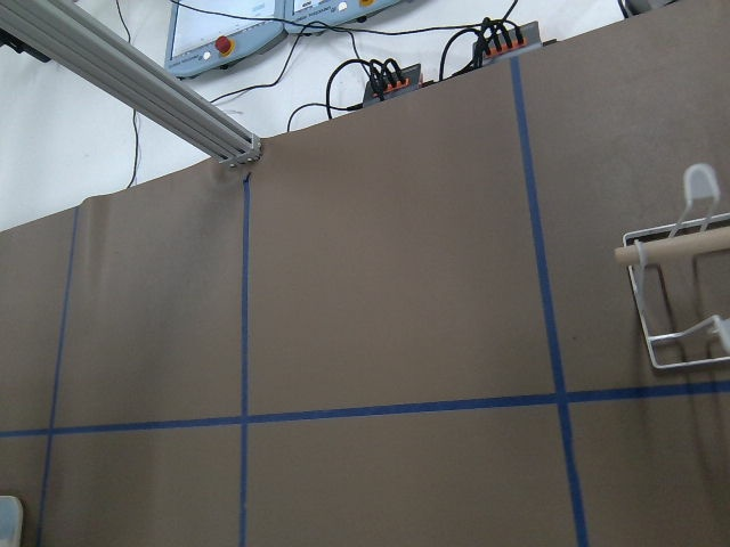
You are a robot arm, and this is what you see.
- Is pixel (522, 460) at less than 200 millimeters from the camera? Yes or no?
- No
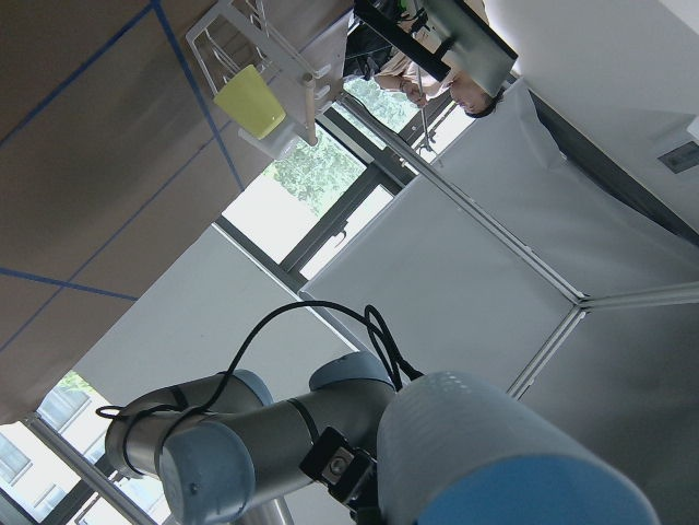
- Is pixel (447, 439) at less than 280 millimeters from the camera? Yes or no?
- Yes
